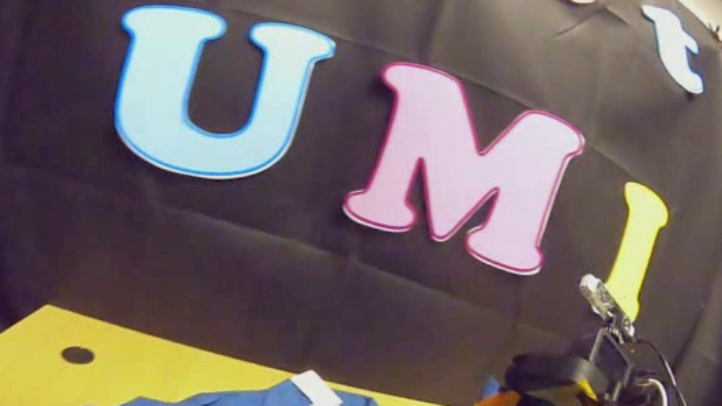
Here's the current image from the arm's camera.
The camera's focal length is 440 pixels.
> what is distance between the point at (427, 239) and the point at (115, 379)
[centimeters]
That's roughly 53.4 cm.
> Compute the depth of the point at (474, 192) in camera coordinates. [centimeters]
Approximately 68.9 cm.
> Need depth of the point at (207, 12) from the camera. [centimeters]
It's about 58.2 cm away.
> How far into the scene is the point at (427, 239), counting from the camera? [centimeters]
I'd estimate 68.8 cm.
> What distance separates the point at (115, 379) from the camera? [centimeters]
Its depth is about 49.4 cm.
